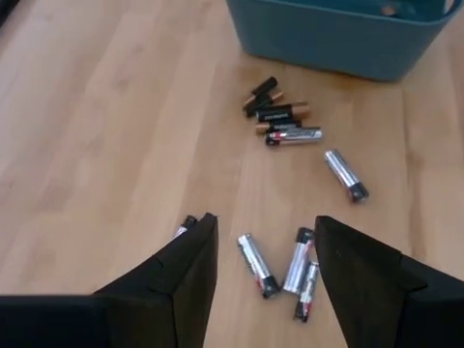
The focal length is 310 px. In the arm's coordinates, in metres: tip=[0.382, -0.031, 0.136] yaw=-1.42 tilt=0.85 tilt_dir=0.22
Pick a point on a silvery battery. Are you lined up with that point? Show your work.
Silvery battery: at (304, 301)
Going straight down, the gripper lands at: (271, 290)
Offset right in the picture ≈ 0.023 m
Offset up in the picture ≈ -0.007 m
Picture right, in the arm's axes = (cos(yaw), sin(yaw)) = (cos(-1.42), sin(-1.42)) = (0.150, -0.989)
Picture up, in the arm's axes = (-sin(yaw), cos(yaw)) = (0.989, 0.150)
Move = offset right * picture right + offset up * picture up = 0.023 * (0.150, -0.989) + (-0.007) * (0.989, 0.150) = (-0.003, -0.024) m
Goal = tip + move = (0.382, -0.031) + (-0.003, -0.024) = (0.379, -0.055) m
Distance to move = sqrt((-0.003)^2 + (-0.024)^2) = 0.024 m
Lined up (within 0.02 m)? 0.024 >= 0.02, so no
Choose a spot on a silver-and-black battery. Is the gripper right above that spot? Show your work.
Silver-and-black battery: at (257, 267)
Going straight down, the gripper lands at: (271, 290)
Offset right in the picture ≈ -0.010 m
Offset up in the picture ≈ 0.017 m
Picture right, in the arm's axes = (cos(yaw), sin(yaw)) = (cos(-1.42), sin(-1.42)) = (0.150, -0.989)
Picture up, in the arm's axes = (-sin(yaw), cos(yaw)) = (0.989, 0.150)
Move = offset right * picture right + offset up * picture up = -0.010 * (0.150, -0.989) + 0.017 * (0.989, 0.150) = (0.015, 0.012) m
Goal = tip + move = (0.382, -0.031) + (0.015, 0.012) = (0.397, -0.019) m
Distance to move = sqrt(0.015^2 + 0.012^2) = 0.019 m
Lined up (within 0.02 m)? 0.019 < 0.02, so yes
